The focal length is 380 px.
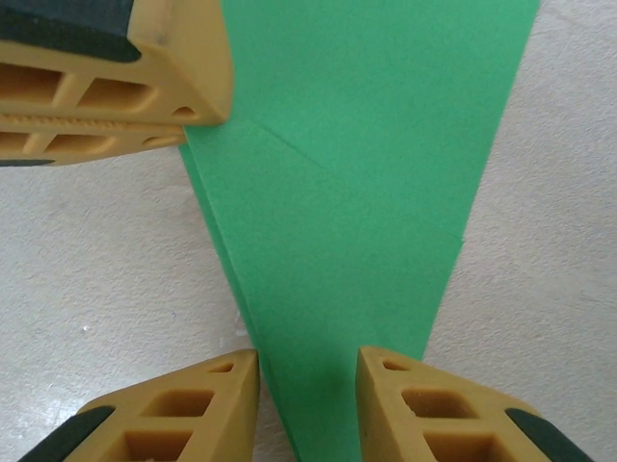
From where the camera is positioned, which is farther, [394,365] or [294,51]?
[294,51]

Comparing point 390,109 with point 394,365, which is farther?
point 390,109

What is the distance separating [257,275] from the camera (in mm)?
111

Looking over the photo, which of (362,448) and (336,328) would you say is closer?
(362,448)

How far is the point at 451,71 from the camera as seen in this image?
0.402 ft

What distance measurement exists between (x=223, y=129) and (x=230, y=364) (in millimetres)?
70

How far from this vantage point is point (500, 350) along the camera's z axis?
11.0 cm

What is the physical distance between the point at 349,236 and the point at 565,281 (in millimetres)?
67

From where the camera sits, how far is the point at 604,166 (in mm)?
119

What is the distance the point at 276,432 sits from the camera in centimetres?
10.7

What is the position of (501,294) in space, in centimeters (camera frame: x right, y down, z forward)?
(5.8, 2.0, 11.3)

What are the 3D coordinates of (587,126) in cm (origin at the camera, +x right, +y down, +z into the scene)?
(9.0, -3.3, 12.1)

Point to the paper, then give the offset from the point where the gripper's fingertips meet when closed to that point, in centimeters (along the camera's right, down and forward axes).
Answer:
(357,193), offset (1.5, -4.4, 2.1)

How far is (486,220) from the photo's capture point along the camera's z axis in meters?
0.116

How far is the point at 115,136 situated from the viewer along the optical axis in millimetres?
72

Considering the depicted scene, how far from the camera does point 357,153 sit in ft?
0.383

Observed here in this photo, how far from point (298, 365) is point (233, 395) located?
0.042m

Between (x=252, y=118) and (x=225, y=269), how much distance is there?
0.048 m
